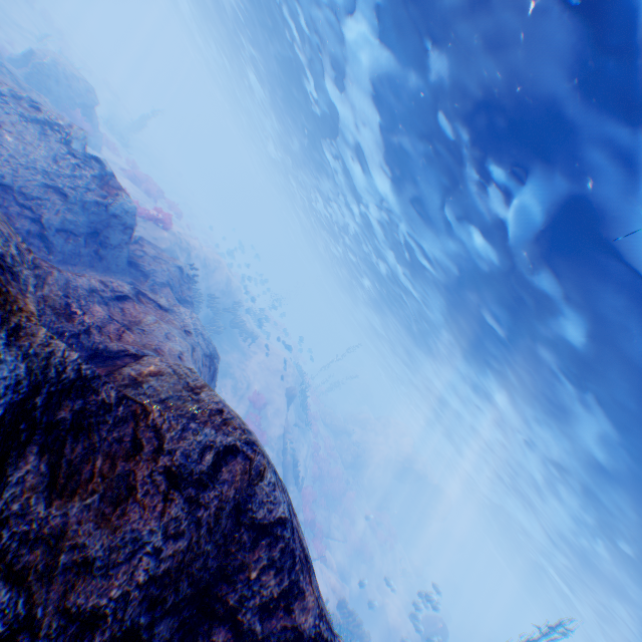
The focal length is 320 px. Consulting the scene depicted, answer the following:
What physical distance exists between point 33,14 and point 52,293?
3899 centimetres

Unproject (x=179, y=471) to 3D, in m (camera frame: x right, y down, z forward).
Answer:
(-0.87, 0.92, 1.96)

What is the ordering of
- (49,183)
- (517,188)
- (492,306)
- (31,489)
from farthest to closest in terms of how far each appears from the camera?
(492,306)
(517,188)
(49,183)
(31,489)

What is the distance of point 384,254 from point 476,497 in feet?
120

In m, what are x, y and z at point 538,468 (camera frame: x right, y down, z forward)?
(11.65, 7.94, 17.22)

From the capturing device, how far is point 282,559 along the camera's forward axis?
217 centimetres

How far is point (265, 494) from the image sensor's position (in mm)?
2268

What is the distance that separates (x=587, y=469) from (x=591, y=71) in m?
13.8

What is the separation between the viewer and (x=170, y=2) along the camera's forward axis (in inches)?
1875

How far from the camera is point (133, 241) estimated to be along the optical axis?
397 inches

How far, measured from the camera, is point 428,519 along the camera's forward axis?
39188 mm

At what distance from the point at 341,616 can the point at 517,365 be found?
14.2 meters

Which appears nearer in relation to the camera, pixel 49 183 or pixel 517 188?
pixel 49 183

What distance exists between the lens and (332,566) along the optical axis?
18828 mm

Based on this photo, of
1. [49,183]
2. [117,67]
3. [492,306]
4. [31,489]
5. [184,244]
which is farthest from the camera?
[117,67]

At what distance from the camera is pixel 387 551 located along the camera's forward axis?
29234 mm

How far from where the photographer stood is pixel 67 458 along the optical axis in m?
1.62

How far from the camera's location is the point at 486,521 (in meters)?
44.8

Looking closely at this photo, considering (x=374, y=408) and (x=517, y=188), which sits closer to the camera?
(x=517, y=188)

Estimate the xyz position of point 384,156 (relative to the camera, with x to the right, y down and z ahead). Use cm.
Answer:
(272, -701, 1371)

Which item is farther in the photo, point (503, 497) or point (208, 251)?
point (503, 497)

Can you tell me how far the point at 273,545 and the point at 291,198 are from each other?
46.5 metres

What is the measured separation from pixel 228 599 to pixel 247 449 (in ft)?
2.84
